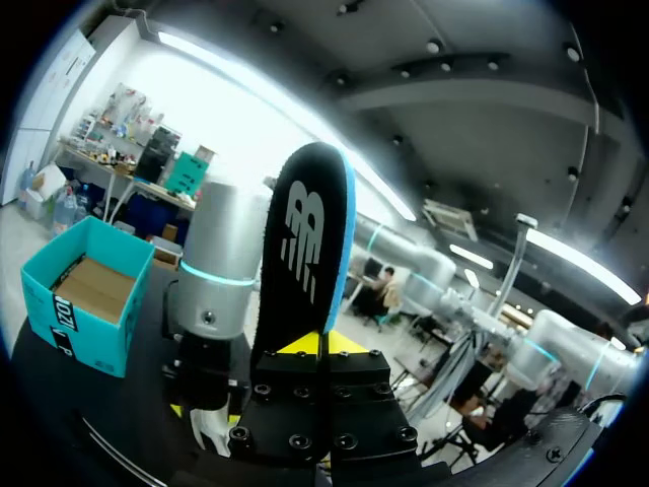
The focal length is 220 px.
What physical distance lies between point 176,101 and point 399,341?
5.817 m

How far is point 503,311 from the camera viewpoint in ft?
9.406

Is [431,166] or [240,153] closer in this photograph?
[240,153]

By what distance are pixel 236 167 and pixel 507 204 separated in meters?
4.580

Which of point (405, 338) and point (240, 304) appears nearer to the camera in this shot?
point (240, 304)

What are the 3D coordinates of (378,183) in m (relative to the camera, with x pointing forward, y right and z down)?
(3.769, 0.991, -1.222)

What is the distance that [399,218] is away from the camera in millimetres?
5082

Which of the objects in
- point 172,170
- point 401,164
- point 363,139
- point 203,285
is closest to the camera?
point 203,285

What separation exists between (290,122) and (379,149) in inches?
70.13

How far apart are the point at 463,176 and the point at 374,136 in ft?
5.895

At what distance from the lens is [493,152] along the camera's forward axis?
2.110 meters

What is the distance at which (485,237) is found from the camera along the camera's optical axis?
3.350m

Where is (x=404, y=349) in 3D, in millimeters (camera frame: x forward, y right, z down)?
(3732, 1566, 2000)

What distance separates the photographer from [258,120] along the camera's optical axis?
8.660 ft

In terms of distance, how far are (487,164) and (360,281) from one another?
3.168m

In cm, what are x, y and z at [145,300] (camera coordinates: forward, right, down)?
(48.1, -56.4, 16.3)

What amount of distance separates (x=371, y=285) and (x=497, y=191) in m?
3.129

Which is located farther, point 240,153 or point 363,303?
point 363,303

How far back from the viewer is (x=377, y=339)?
362.0 centimetres

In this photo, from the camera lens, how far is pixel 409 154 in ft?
11.938

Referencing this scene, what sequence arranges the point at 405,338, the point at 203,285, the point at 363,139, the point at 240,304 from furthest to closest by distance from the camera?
the point at 405,338, the point at 363,139, the point at 240,304, the point at 203,285

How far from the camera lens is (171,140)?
70.10 inches

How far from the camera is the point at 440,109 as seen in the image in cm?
210.6
